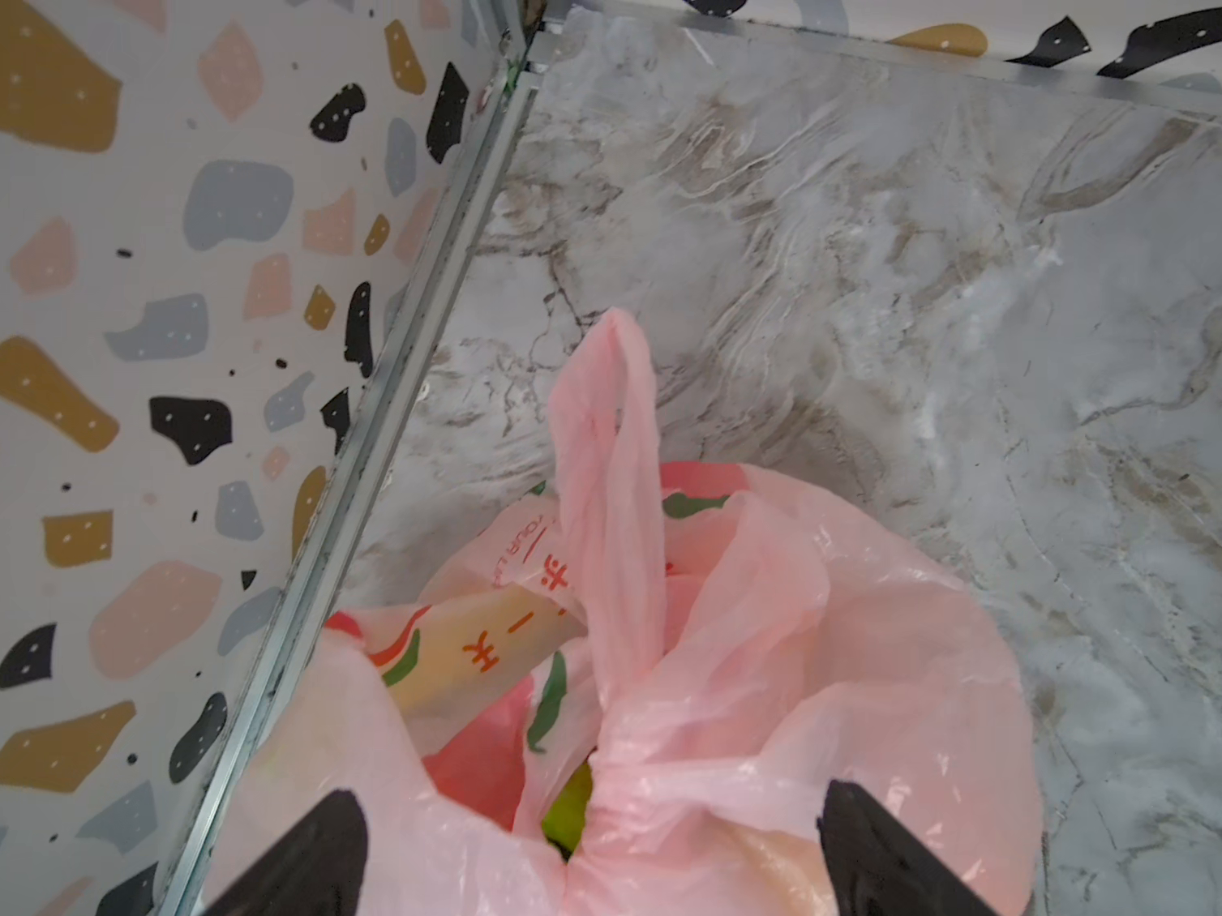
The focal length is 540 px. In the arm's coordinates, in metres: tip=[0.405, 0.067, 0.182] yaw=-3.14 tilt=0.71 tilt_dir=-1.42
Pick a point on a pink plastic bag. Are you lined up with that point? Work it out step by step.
Pink plastic bag: pixel (712, 687)
Where the gripper would land, going straight down: (623, 756)
Gap right in the picture ~ 0.024 m
Gap up in the picture ~ 0.017 m
Picture right, in the arm's axes = (cos(yaw), sin(yaw)) = (cos(-3.14), sin(-3.14)) = (-1.000, -0.002)
Picture up, in the arm's axes = (-sin(yaw), cos(yaw)) = (0.002, -1.000)
Move = gap right * picture right + gap up * picture up = 0.024 * (-1.000, -0.002) + 0.017 * (0.002, -1.000) = (-0.024, -0.017) m
Goal = tip + move = (0.405, 0.067) + (-0.024, -0.017) = (0.381, 0.050) m
Length of the move = sqrt((-0.024)**2 + (-0.017)**2) = 0.029 m
Lined up (within 0.02 m)? 0.029 >= 0.02, so no
